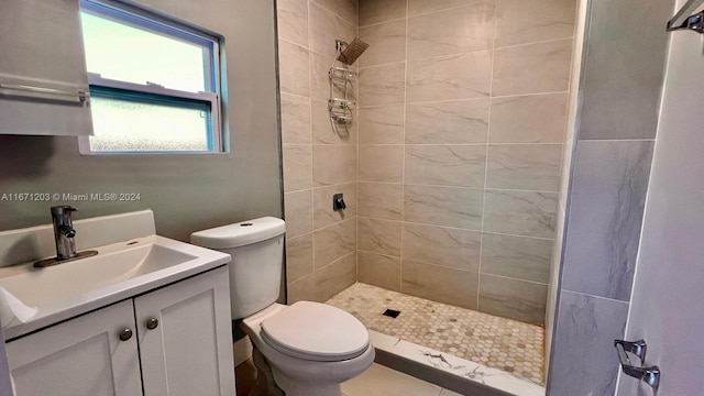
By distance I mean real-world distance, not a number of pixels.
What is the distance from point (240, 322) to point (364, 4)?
2.24 m

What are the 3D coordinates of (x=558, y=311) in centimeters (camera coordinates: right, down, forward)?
(72, 40, 111)

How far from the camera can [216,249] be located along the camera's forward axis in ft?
4.20

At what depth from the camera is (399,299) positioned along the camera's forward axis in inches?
94.9

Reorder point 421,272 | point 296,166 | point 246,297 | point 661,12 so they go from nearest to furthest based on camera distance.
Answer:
point 661,12 → point 246,297 → point 296,166 → point 421,272

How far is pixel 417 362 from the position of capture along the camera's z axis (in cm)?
165

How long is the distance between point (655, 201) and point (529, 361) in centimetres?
121

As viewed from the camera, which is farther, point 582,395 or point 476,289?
point 476,289

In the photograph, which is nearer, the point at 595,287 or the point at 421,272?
the point at 595,287

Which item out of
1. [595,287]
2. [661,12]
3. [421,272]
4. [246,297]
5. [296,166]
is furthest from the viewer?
[421,272]

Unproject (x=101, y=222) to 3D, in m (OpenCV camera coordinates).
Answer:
(-0.89, 0.09, 1.13)

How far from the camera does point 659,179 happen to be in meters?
0.81

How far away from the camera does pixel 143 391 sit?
34.2 inches

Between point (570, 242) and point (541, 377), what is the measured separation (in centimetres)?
90

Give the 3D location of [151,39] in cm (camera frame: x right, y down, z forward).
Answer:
(-84, -67, 133)

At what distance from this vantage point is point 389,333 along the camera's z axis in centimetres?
195

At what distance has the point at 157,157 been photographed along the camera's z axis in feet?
4.26

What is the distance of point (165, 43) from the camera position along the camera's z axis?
54.4 inches

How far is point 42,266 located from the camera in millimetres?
945

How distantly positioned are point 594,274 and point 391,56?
1.85 m

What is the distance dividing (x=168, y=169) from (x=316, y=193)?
0.95 m

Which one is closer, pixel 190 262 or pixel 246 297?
pixel 190 262

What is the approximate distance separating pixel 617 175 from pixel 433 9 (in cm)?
165
